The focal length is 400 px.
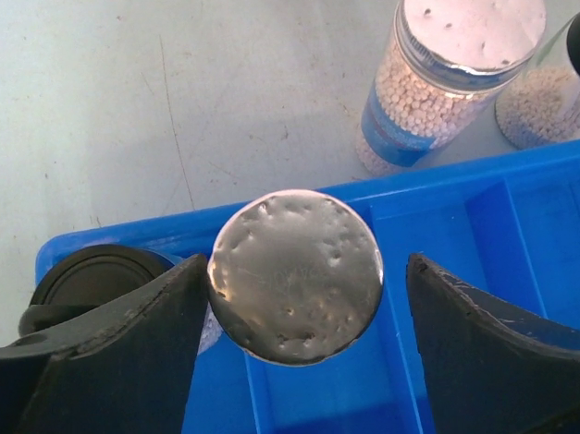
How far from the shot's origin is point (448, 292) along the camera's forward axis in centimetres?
10.5

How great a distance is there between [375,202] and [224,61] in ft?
0.585

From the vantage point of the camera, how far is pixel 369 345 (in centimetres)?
26.5

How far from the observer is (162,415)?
102 mm

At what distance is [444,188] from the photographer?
21.4 cm

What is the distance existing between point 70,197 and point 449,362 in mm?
282

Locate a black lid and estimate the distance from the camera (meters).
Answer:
(89, 276), 0.167 meters

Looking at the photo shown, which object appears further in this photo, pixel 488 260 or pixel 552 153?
pixel 488 260

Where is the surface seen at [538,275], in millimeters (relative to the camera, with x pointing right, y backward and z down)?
(176, -270, 42)

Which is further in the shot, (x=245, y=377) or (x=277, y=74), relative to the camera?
(x=277, y=74)

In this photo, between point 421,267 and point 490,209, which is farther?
point 490,209

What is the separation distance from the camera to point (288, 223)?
12.9 cm

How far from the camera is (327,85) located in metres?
0.306

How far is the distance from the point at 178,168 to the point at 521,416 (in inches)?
10.56

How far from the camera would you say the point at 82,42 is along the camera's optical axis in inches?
12.49

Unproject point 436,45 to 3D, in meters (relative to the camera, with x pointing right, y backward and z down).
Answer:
(0.056, -0.147, -0.065)

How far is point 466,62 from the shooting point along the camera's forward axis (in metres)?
0.146

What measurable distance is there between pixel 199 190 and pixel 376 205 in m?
0.135
